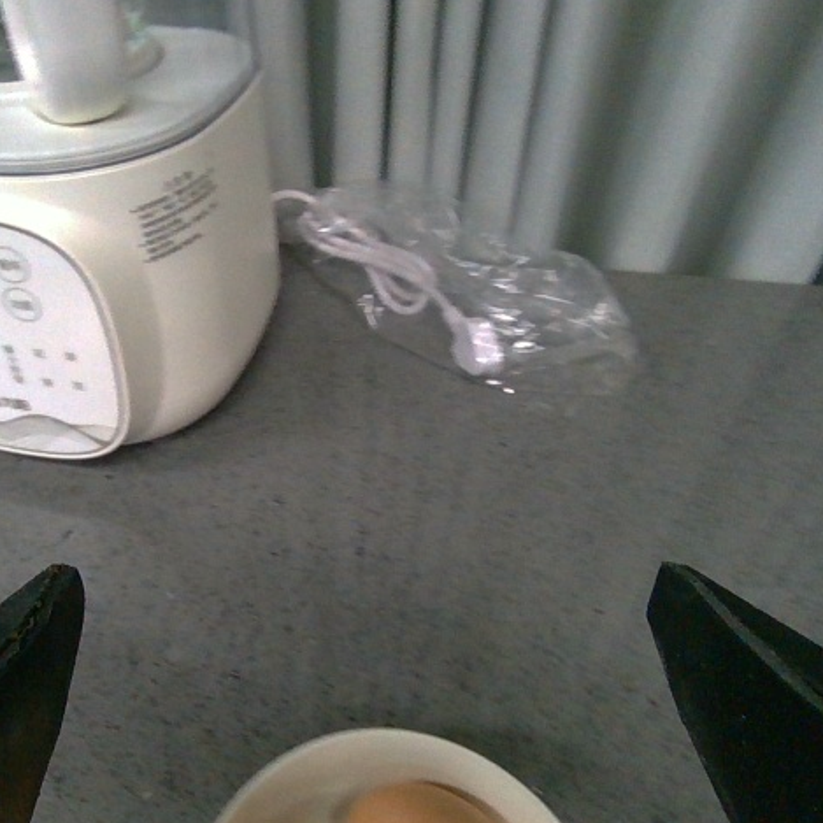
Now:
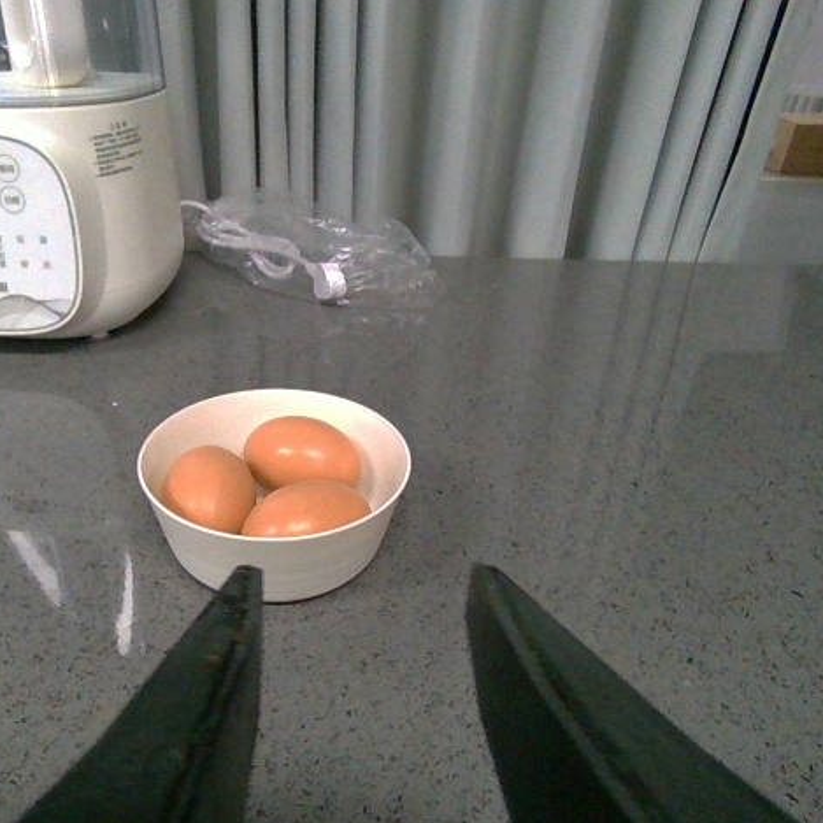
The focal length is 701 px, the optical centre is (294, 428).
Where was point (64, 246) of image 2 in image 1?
[98, 366]
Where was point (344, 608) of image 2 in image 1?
out of view
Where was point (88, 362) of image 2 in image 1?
[142, 490]
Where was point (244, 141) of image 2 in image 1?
[370, 111]
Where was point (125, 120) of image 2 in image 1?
[189, 169]
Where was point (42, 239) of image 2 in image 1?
[68, 355]
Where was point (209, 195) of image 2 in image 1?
[317, 180]
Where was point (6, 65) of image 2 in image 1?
[12, 72]
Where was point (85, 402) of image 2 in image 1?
[129, 587]
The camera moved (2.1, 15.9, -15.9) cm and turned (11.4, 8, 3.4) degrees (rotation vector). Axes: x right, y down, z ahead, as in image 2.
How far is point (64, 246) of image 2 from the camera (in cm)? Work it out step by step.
In image 1: (98, 366)
Lens distortion: small
Corrected for the turn = (98, 366) rotated by (-11.4, -8, -3.4) degrees = (-13, 522)
Parallax in y = 522 - 246 = 276 px
Pixels from centre = 522 - 428 = 94 px
Depth = (focal length * move down - pixels from centre * move ahead) / parallax = (701 * 15.9 - 94 * (-15.9)) / 276 = (11145.9 - (-1494.6)) / 276 = 12640.5 / 276 = 45.8 cm
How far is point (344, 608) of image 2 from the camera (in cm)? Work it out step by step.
In image 1: out of view, so can't triangulate
Depth ~ 29.5 cm
